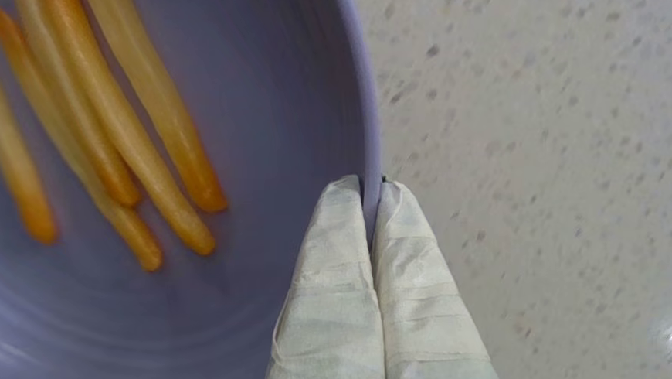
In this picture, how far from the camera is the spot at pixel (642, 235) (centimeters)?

18.2cm.

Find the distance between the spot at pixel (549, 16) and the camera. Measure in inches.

6.2in.

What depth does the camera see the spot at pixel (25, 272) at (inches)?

7.4in.

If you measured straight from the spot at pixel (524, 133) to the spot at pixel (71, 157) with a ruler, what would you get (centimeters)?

15.3cm.

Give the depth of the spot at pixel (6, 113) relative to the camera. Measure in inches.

6.6in.

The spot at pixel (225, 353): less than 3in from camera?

No.

